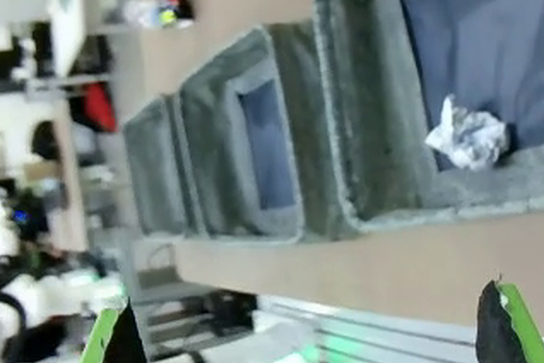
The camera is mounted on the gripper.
**In this image, is the crumpled white paper wad narrower than 4.5 inches?**
yes

**distance from camera to the crumpled white paper wad?**
~17 inches

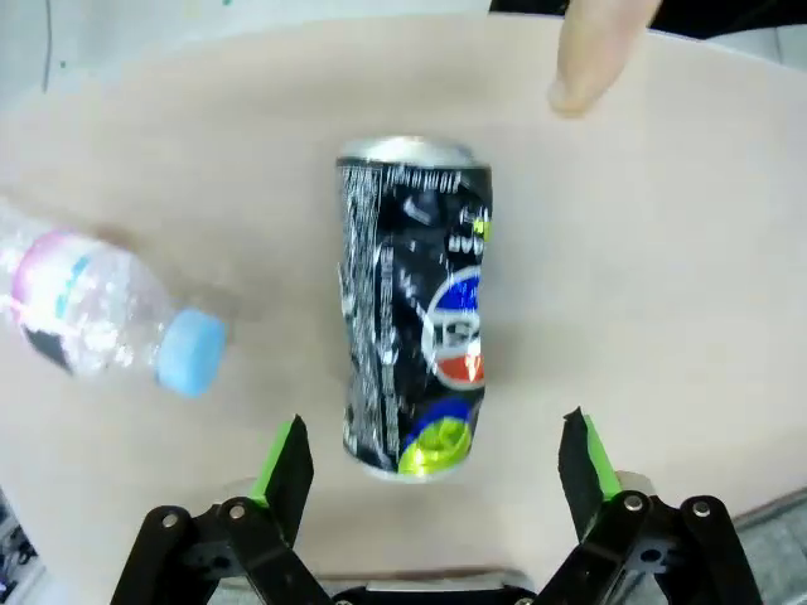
**In this image, is the crushed dark can narrower than 1 inch?**
no

**distance from camera to the crushed dark can?**
~6 inches

